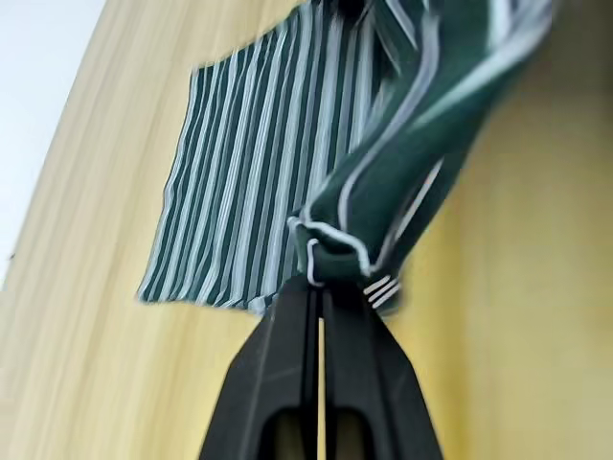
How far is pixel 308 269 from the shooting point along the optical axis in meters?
0.081

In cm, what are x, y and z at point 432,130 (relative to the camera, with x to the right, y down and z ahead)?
(3.4, -3.3, 8.0)

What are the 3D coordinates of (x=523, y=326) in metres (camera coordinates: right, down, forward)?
(0.100, 0.036, 0.136)

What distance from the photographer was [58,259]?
1.520 ft

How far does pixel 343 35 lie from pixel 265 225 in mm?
178

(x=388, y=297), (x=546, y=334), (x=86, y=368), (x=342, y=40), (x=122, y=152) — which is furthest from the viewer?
(x=122, y=152)

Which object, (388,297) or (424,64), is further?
(388,297)

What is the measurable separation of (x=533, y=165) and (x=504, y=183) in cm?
1.6

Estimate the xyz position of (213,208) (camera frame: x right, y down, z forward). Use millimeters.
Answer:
(-96, -40, 285)

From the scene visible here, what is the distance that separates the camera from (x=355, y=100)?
0.213 m

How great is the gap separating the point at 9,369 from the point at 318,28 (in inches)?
26.18

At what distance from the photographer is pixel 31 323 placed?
458 millimetres

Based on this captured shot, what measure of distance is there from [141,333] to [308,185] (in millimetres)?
224

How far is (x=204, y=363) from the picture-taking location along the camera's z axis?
23.3cm

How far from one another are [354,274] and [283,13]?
35.1cm

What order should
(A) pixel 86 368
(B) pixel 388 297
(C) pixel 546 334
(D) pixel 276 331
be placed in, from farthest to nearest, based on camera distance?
(A) pixel 86 368 → (B) pixel 388 297 → (C) pixel 546 334 → (D) pixel 276 331

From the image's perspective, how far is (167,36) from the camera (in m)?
0.471

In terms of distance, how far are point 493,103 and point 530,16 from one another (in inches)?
0.75

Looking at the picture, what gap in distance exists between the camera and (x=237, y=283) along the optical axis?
239mm

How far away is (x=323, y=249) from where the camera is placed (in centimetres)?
8.0

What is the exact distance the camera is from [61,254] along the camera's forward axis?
1.516 ft

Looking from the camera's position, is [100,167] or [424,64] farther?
[100,167]

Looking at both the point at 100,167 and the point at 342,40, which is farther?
the point at 100,167
